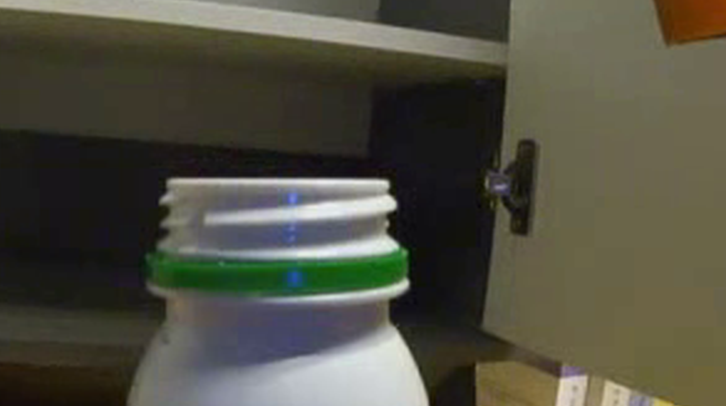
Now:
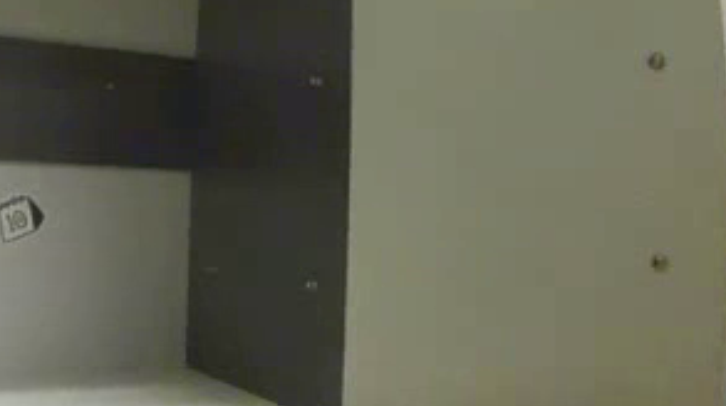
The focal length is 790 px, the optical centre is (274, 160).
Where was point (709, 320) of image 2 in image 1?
out of view
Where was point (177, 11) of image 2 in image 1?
out of view
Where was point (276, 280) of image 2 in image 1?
out of view
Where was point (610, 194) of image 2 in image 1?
out of view
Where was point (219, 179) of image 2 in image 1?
out of view
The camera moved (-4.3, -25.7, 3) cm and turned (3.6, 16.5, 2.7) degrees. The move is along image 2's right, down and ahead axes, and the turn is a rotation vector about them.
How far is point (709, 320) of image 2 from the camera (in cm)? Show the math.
Same point in image 1: out of view, so can't triangulate
Depth by eye ≈ 28.5 cm
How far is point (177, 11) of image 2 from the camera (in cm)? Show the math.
Same point in image 1: out of view, so can't triangulate
Depth by eye ≈ 72.7 cm
